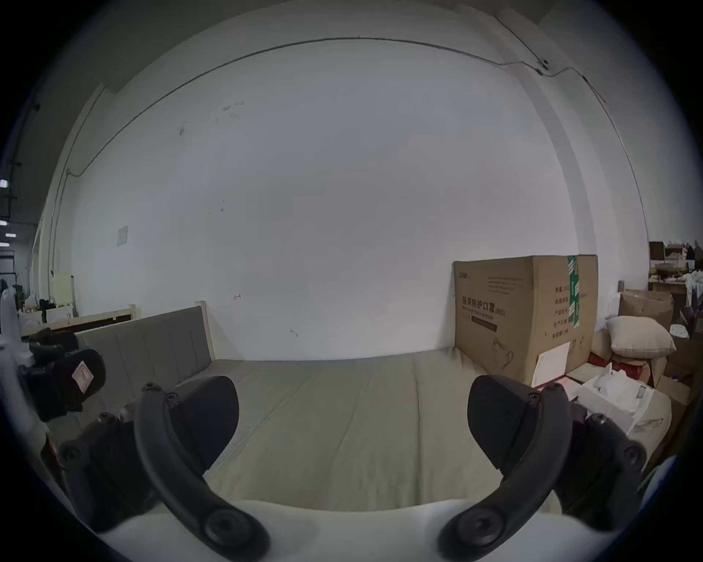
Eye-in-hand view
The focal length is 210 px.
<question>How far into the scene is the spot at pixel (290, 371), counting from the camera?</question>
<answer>95.5 cm</answer>
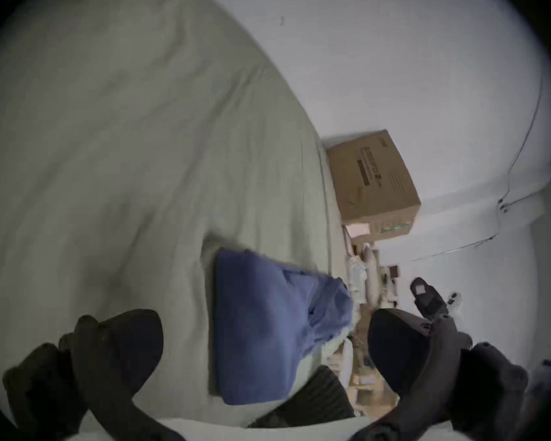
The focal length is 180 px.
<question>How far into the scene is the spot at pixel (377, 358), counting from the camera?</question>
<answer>6.4 cm</answer>
